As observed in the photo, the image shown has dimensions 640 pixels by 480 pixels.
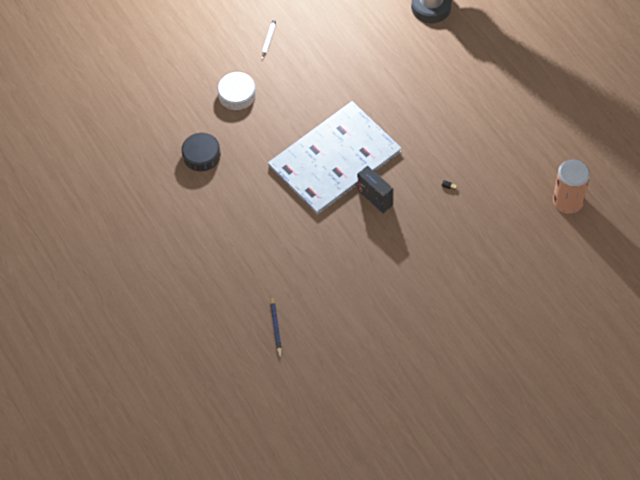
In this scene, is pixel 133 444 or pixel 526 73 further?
pixel 526 73

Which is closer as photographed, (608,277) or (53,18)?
(608,277)

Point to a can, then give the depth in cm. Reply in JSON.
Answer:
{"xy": [571, 186], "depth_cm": 313.0}

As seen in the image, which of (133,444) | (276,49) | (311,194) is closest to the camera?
(133,444)

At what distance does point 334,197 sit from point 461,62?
0.47 m

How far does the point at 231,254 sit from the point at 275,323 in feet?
0.65

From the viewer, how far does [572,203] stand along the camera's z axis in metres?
3.19

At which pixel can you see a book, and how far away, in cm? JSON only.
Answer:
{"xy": [334, 157], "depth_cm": 330.5}

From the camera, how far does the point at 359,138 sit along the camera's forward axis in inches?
130.97

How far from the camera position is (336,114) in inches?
132.29

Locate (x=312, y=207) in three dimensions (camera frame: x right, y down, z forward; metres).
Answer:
(-0.016, -0.071, 3.256)

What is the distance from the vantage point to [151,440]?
3.01 metres

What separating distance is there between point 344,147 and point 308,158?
0.276ft

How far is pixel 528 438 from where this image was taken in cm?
298.3

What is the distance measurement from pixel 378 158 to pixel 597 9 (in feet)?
2.17

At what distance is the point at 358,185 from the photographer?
3.25 meters

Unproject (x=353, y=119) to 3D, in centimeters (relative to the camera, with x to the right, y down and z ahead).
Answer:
(7.5, -26.9, 335.2)

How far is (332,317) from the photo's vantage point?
123.22 inches

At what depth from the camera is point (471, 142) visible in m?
3.33
